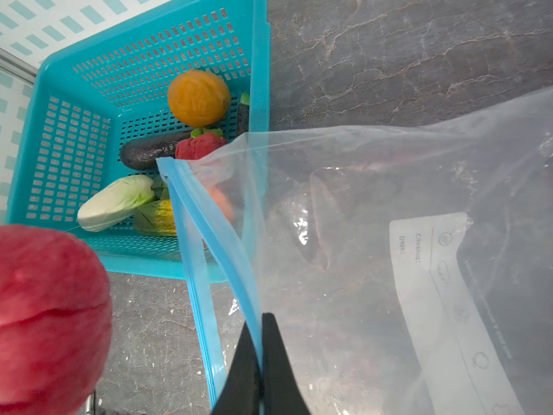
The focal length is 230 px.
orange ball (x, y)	(199, 97)
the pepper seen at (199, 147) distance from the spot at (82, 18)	43 cm
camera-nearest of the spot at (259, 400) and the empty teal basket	no empty teal basket in this image
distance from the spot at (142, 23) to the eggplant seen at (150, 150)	14 cm
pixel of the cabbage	(115, 203)
